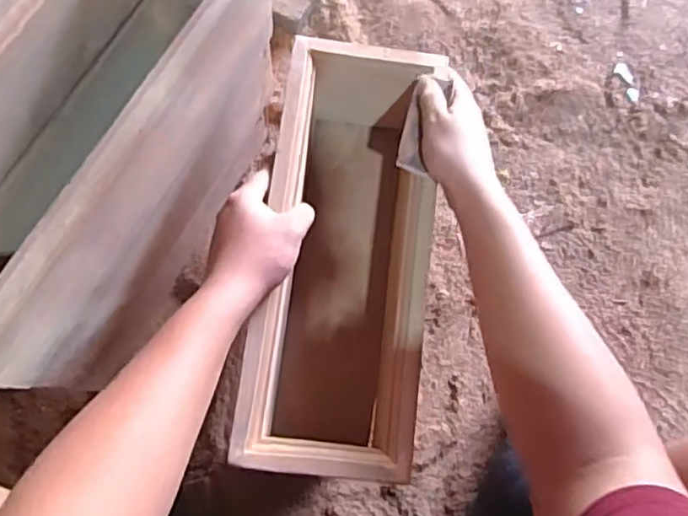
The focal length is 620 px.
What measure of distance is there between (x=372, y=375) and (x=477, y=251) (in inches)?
8.41

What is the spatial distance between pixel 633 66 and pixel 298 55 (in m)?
0.57

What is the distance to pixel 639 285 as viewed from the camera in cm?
84.0

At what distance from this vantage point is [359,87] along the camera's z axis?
617 mm

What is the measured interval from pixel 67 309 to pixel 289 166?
0.743ft

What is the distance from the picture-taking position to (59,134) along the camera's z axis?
618 millimetres

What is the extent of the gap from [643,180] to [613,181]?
45 mm

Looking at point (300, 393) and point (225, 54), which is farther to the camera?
point (300, 393)

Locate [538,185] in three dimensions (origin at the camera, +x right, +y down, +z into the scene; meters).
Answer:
(0.274, -0.103, 0.866)

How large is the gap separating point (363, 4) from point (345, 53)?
1.177ft

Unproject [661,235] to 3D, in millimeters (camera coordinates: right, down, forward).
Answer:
(447, -31, 860)

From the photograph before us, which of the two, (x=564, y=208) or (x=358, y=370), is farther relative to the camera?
(x=564, y=208)

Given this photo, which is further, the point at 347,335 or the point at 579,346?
the point at 347,335

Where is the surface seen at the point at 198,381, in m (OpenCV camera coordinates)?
(-0.104, 0.088, 0.448)

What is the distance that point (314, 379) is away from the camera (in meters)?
0.66

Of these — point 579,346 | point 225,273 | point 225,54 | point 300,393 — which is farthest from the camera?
point 300,393

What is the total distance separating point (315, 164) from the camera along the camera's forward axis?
0.71m

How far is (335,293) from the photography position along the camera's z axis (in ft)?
2.22

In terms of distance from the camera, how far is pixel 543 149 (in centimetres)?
87.6

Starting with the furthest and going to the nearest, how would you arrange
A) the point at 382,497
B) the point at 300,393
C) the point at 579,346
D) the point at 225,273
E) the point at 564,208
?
the point at 564,208 > the point at 382,497 > the point at 300,393 > the point at 225,273 > the point at 579,346

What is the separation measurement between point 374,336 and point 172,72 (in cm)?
33.0

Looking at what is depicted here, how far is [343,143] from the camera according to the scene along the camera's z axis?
711 mm

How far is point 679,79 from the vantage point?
2.972 feet
